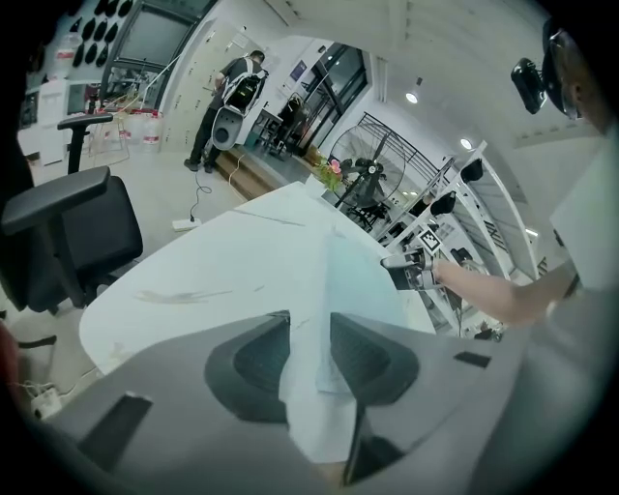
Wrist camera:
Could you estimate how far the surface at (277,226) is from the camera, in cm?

27.1 centimetres

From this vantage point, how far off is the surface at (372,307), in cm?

26.8 centimetres

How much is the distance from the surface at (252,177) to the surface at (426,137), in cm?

726.1 centimetres

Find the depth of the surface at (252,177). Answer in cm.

188.0 centimetres

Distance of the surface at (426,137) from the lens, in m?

4.402 metres

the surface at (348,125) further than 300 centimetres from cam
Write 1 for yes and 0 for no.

1

